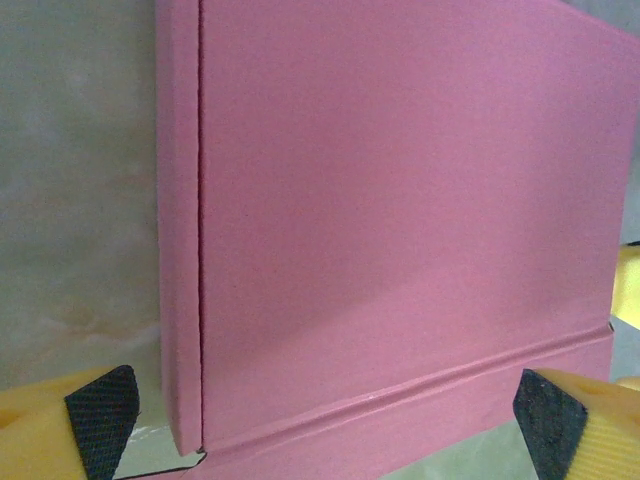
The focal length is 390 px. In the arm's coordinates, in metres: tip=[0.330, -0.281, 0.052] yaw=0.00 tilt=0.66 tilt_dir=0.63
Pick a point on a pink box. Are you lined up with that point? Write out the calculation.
Pink box: pixel (392, 177)
Spot straight below the gripper: (305, 348)
Gap right in the image ≈ 0.027 m
Gap up in the image ≈ 0.045 m
Image right, in the arm's axes = (cos(yaw), sin(yaw)) = (cos(0.00), sin(0.00)) = (1.000, 0.000)
Image up, in the arm's axes = (-sin(yaw), cos(yaw)) = (0.000, 1.000)
Move = gap right · image right + gap up · image up = 0.027 · (1.000, 0.000) + 0.045 · (0.000, 1.000) = (0.027, 0.045) m
Target = tip + move = (0.330, -0.281) + (0.027, 0.045) = (0.357, -0.236) m
Length of the move = √(0.027² + 0.045²) = 0.052 m
Lined up (within 0.02 m)? 0.052 ≥ 0.02, so no
